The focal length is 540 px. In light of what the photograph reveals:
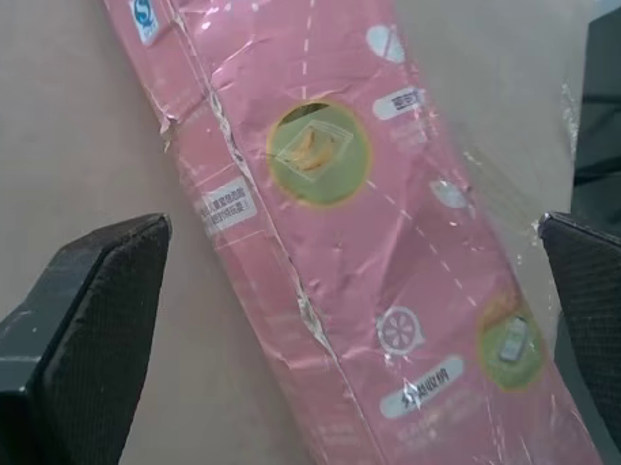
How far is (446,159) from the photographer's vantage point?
0.134 meters

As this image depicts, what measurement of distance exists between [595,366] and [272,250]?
68mm

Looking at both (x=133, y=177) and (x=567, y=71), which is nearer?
(x=133, y=177)

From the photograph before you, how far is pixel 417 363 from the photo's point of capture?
12.5 centimetres

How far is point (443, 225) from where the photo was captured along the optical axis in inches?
5.16

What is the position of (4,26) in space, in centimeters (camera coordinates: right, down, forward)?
(-8.0, -5.4, 13.7)

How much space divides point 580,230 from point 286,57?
0.242ft

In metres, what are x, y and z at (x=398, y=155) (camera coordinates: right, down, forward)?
(0.021, -0.019, 0.128)

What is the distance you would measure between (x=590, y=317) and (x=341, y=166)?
6.1cm

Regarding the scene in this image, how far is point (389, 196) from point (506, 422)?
61 millimetres

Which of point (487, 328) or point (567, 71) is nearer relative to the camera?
point (487, 328)

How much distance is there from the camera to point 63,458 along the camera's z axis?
62 millimetres

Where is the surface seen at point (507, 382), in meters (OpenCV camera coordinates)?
(0.048, 0.037, 0.132)

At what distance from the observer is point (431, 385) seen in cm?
12.6

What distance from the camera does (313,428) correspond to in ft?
0.430

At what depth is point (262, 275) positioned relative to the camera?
127mm

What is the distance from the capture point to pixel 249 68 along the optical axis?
12.2 centimetres

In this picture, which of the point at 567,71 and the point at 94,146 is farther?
the point at 567,71

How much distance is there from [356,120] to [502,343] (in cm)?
6.5

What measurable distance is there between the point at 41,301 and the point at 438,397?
0.301ft

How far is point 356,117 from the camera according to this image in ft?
0.415
